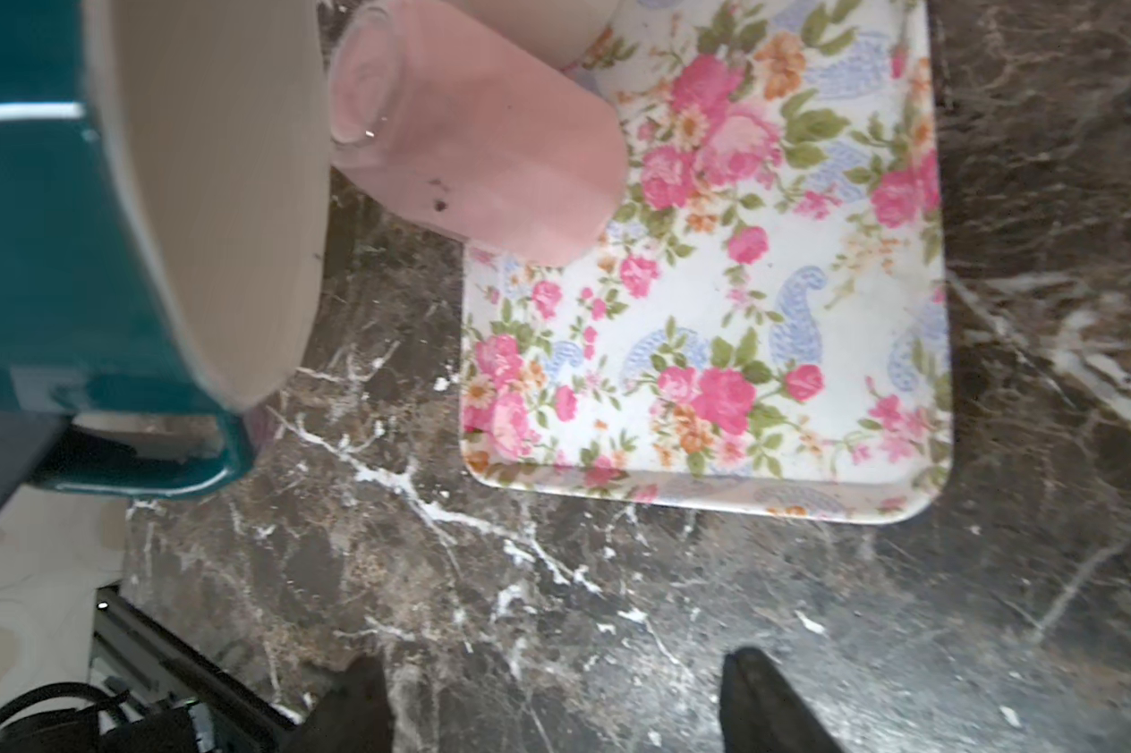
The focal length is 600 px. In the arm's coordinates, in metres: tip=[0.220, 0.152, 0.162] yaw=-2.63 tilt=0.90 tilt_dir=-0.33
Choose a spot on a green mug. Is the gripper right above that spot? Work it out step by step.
Green mug: pixel (13, 89)
Spot straight below the gripper: (834, 549)
Gap right in the image ≈ 0.001 m
Gap up in the image ≈ 0.063 m
Image right, in the arm's axes = (cos(yaw), sin(yaw)) = (cos(-2.63), sin(-2.63)) = (-0.872, -0.490)
Image up, in the arm's axes = (-sin(yaw), cos(yaw)) = (0.490, -0.872)
Move = gap right · image right + gap up · image up = 0.001 · (-0.872, -0.490) + 0.063 · (0.490, -0.872) = (0.030, -0.055) m
New position = tip + move = (0.220, 0.152) + (0.030, -0.055) = (0.250, 0.097) m
Distance to move = √(0.030² + (-0.055)²) = 0.063 m
Lined up (within 0.02 m)? 0.063 ≥ 0.02, so no
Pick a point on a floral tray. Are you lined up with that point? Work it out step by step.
Floral tray: pixel (723, 365)
Spot straight below the gripper: (834, 549)
Gap right in the image ≈ -0.035 m
Gap up in the image ≈ 0.063 m
Image right, in the arm's axes = (cos(yaw), sin(yaw)) = (cos(-2.63), sin(-2.63)) = (-0.872, -0.490)
Image up, in the arm's axes = (-sin(yaw), cos(yaw)) = (0.490, -0.872)
Move = gap right · image right + gap up · image up = -0.035 · (-0.872, -0.490) + 0.063 · (0.490, -0.872) = (0.061, -0.038) m
New position = tip + move = (0.220, 0.152) + (0.061, -0.038) = (0.281, 0.114) m
Distance to move = √(0.061² + (-0.038)²) = 0.072 m
Lined up (within 0.02 m)? 0.072 ≥ 0.02, so no
